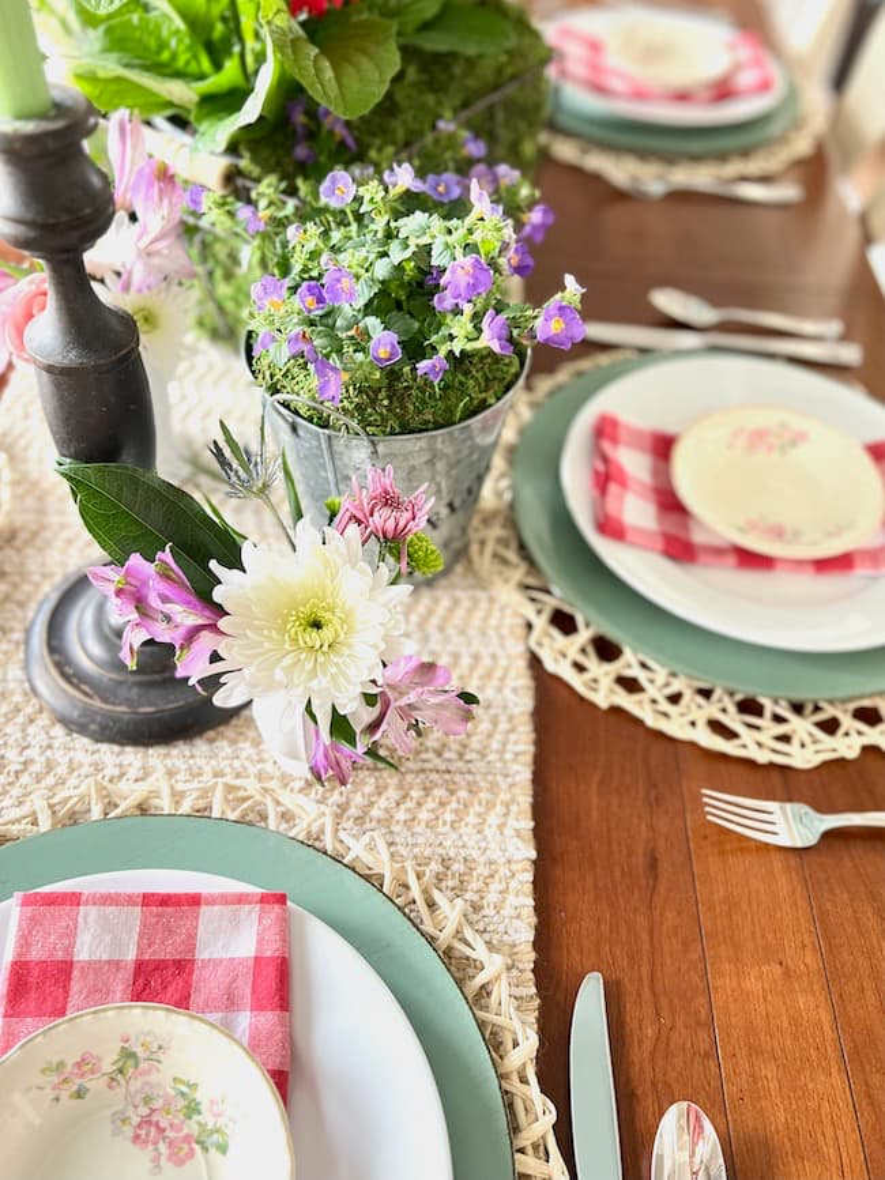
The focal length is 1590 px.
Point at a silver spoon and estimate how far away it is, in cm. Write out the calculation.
Pixel: (739, 315)
Opposite edges: (648, 298), (842, 332)
Span in the image = √((842 − 648)² + (332 − 298)²) = 197 px
Physical span ≈ 18.1 cm
Depth = focal length × physical span ÷ span in the image = 1590 × 18.1 ÷ 197 = 146.1 cm
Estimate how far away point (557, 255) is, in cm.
152.2
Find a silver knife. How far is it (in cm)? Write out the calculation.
Pixel: (723, 342)
Opposite edges: (584, 331), (862, 355)
Span in the image = √((862 − 584)² + (355 − 331)²) = 279 px
Physical span ≈ 25.1 cm
Depth = focal length × physical span ÷ span in the image = 1590 × 25.1 ÷ 279 = 143.0 cm
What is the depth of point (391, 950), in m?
1.03
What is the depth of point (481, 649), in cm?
120.8
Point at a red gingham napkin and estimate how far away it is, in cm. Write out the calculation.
Pixel: (618, 82)
Opposite edges: (553, 63), (776, 76)
Span in the image = √((776 − 553)² + (76 − 63)²) = 223 px
Physical span ≈ 23.8 cm
Depth = focal length × physical span ÷ span in the image = 1590 × 23.8 ÷ 223 = 169.7 cm
